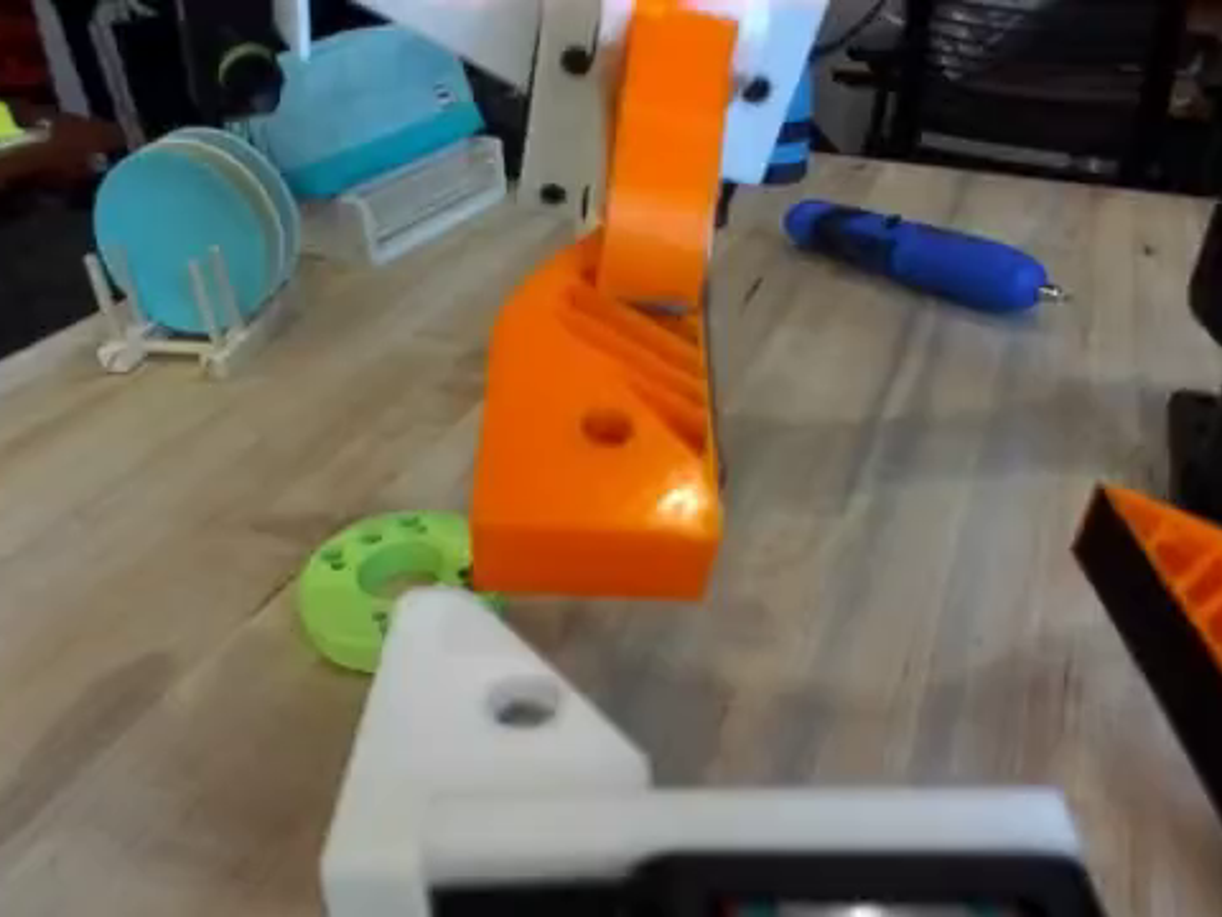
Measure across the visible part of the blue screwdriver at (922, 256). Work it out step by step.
Real size ≈ 4.3 cm
Edge pixels: (913, 285), (932, 227)
Size in the image = √((932 - 913)² + (285 - 227)²) = 61 px
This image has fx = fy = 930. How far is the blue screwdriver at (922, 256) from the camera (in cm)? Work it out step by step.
Distance from the camera = focal length · real size / size in the image = 930 · 4.3 / 61 = 65.6 cm
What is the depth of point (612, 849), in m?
0.090
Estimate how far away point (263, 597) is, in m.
0.422
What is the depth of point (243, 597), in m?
0.423
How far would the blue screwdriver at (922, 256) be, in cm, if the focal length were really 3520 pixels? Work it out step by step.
Distance from the camera = focal length · real size / size in the image = 3520 · 4.3 / 61 = 248.1 cm
